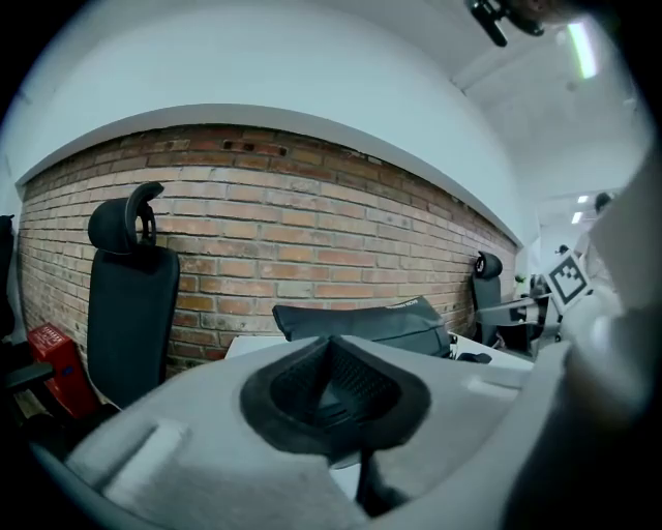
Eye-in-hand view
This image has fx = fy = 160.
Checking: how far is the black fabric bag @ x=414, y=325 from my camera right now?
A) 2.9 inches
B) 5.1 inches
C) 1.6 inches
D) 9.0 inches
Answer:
D) 9.0 inches
